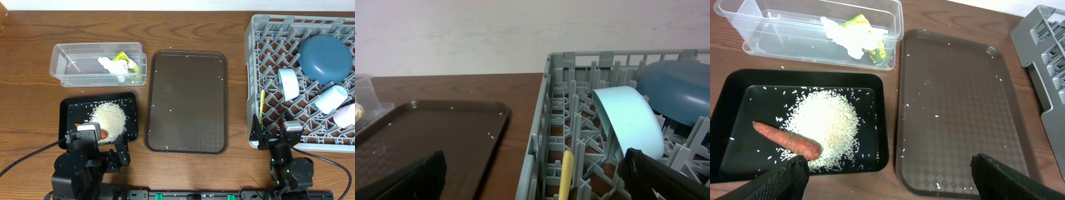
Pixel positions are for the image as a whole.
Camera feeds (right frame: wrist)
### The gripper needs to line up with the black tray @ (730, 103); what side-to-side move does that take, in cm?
Roughly 27.5 cm left.

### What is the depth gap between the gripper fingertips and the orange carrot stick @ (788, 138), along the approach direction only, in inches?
The orange carrot stick @ (788, 138) is 6.4 in ahead.

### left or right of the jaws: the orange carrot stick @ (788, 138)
That's left.

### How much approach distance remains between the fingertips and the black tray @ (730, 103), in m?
0.203 m or so.

